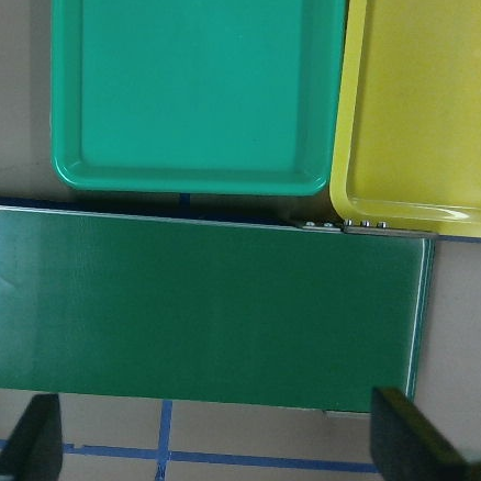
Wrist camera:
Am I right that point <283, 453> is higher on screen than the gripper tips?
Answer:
no
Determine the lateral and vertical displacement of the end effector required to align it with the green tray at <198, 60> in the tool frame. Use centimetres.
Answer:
right by 0.8 cm, up by 16.5 cm
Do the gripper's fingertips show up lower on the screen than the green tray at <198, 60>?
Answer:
yes
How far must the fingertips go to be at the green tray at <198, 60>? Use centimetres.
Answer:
approx. 36.5 cm
